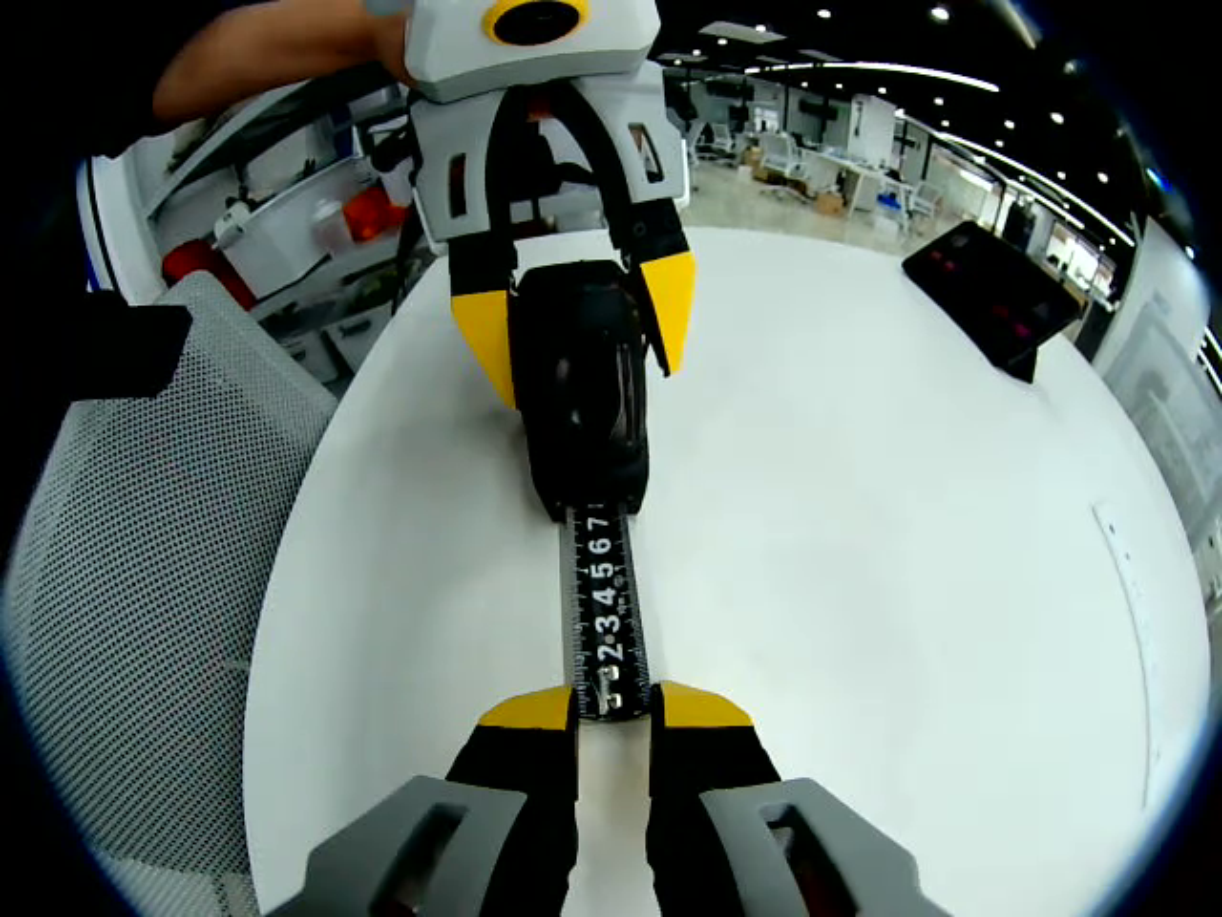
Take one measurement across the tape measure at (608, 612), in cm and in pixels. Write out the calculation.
True size ≈ 2.4 cm
Endpoints: (568, 618), (638, 608)
Size in pixels = √((638 − 568)² + (618 − 608)²) = 71 px
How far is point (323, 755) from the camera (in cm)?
10.5
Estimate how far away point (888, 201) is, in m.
2.65
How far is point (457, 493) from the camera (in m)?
0.19
